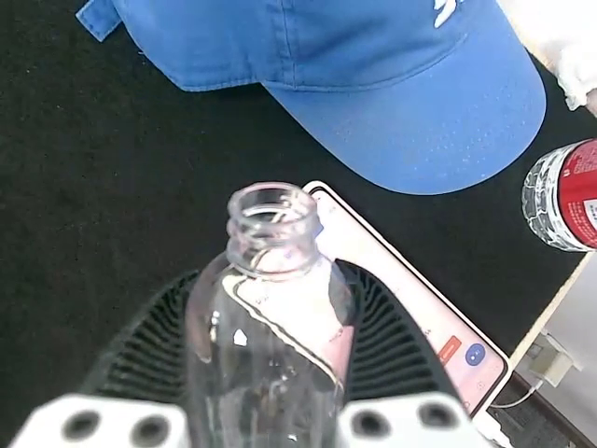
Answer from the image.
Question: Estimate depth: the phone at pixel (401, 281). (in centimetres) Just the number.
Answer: 24.0

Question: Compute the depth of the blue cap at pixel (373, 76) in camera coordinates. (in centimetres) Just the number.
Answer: 20.7

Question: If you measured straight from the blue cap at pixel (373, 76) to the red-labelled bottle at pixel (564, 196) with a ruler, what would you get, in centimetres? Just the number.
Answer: 12.5

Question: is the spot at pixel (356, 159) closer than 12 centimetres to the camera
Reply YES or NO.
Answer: NO

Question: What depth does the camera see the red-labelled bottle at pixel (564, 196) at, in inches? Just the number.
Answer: 9.1

